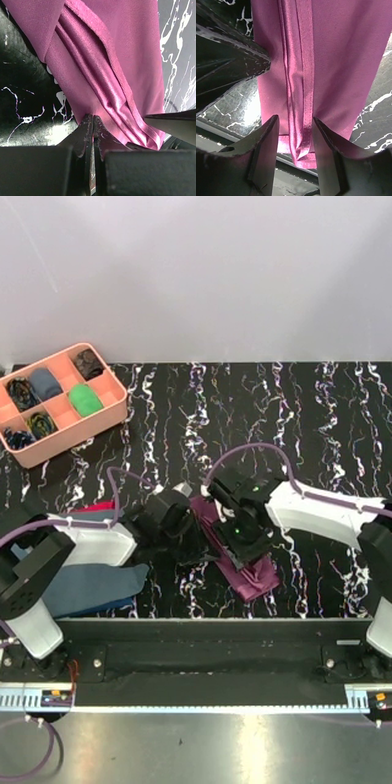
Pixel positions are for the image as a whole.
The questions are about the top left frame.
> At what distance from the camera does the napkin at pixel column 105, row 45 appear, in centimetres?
12.3 cm
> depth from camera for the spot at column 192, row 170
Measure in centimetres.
3.2 cm
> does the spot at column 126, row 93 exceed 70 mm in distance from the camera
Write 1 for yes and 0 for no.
1
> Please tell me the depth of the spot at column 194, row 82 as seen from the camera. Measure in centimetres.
34.7 cm
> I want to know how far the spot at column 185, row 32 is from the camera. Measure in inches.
8.7 in
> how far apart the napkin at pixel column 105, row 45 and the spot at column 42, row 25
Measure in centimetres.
5.0 cm
